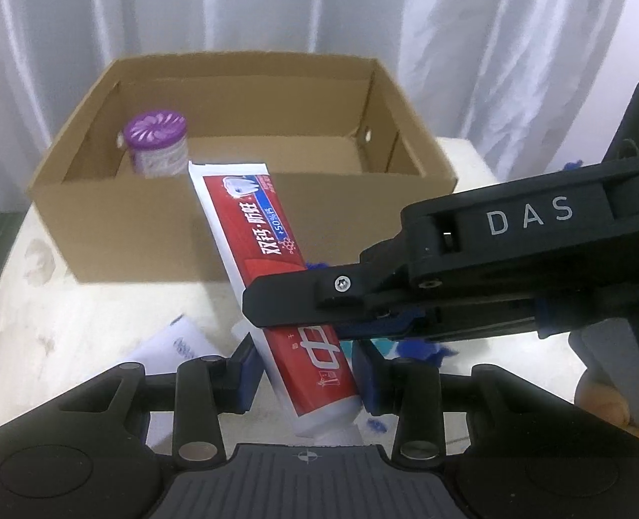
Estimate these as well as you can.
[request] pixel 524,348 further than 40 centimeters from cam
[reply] No.
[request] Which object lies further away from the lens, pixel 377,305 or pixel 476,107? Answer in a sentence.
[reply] Pixel 476,107 is more distant.
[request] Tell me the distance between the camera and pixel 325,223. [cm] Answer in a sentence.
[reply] Pixel 325,223 sits about 25.4 centimeters away.
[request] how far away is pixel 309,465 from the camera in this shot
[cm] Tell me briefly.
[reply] About 6.0 centimeters from the camera.
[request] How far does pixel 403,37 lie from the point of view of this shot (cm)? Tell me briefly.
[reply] 47.8 centimeters from the camera.
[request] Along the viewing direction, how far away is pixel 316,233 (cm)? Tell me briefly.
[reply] Looks like 26.0 centimeters.
